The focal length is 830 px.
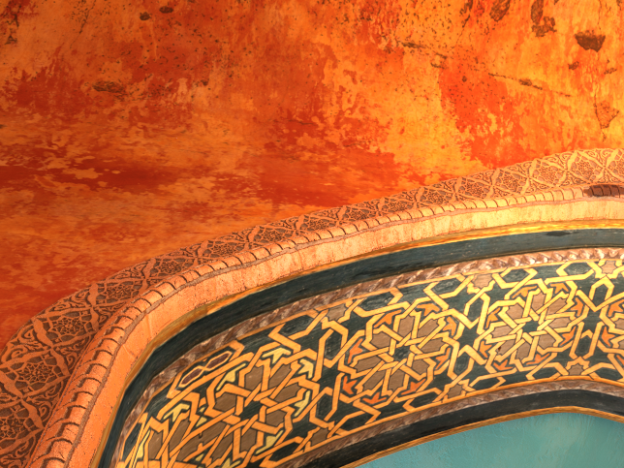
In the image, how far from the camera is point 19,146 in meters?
3.42

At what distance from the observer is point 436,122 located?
12.2 ft

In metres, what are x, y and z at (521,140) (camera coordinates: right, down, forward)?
(0.94, -0.44, 3.71)

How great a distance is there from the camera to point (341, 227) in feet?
9.67

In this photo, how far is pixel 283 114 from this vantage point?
12.1 ft

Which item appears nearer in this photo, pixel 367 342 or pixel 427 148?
pixel 367 342

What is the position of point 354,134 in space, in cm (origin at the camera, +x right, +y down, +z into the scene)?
(18, -43, 366)

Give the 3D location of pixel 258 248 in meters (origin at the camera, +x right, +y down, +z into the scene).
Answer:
(-0.16, 0.05, 2.77)

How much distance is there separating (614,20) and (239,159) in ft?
6.33

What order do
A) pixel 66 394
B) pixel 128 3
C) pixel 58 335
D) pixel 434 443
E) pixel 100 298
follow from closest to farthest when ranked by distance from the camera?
pixel 66 394, pixel 58 335, pixel 100 298, pixel 128 3, pixel 434 443

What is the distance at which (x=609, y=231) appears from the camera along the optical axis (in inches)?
140

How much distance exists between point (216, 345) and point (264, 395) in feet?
1.32

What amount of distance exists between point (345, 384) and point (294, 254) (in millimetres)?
774

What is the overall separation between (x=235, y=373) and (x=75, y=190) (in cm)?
87

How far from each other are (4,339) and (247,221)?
37.9 inches

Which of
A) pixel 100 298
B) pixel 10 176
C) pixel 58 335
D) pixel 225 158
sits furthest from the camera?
pixel 225 158

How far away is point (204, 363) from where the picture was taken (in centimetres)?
276

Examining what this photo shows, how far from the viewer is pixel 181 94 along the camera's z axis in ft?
12.2

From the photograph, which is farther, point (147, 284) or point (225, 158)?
point (225, 158)

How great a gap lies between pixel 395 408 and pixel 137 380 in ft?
4.87

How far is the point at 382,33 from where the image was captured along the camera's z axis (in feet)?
12.8

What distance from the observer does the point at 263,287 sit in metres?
2.82

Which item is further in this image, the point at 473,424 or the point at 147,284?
the point at 473,424
